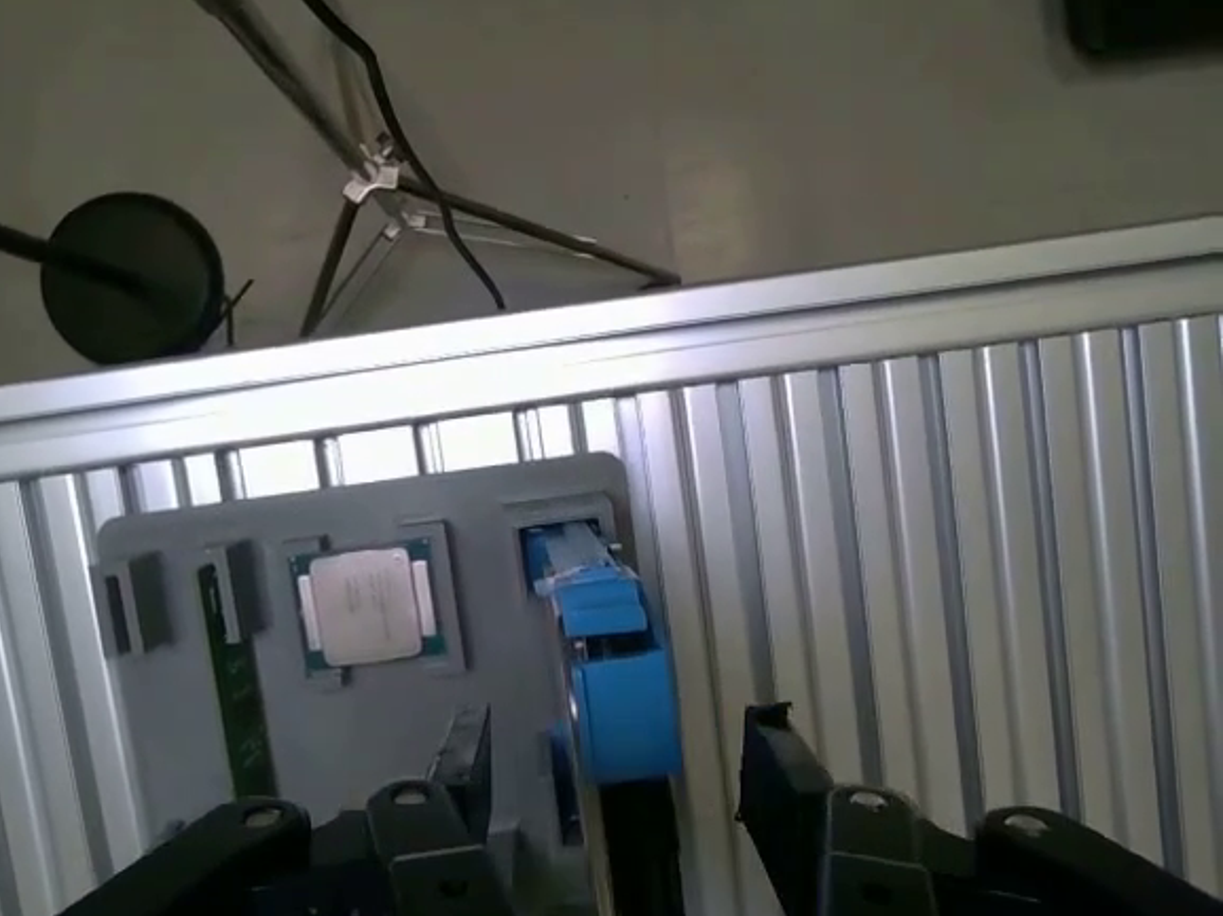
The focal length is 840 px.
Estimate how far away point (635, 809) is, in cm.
18.3
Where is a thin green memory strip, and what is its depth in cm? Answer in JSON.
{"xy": [233, 661], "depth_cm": 31.3}
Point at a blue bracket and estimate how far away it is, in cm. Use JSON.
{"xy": [618, 665], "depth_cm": 17.4}
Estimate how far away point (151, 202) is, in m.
1.064
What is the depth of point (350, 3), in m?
1.099
